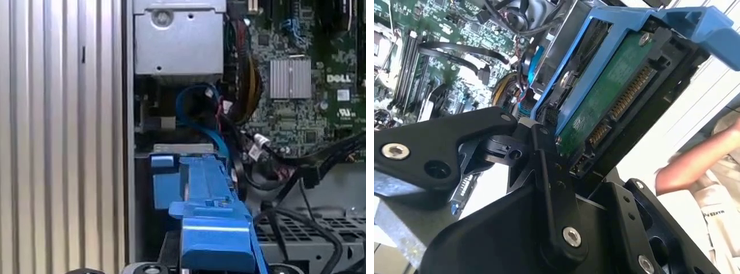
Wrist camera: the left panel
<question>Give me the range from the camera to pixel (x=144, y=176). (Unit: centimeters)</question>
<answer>29.7 cm</answer>
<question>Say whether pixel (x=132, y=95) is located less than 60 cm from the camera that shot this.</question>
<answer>Yes</answer>
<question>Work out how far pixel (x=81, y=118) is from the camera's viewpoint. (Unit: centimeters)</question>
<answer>43.5 cm</answer>
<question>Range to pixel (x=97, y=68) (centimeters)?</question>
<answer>43.2 cm</answer>
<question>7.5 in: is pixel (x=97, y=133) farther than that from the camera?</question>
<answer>Yes</answer>
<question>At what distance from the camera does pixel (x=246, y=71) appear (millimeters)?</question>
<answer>339 mm</answer>
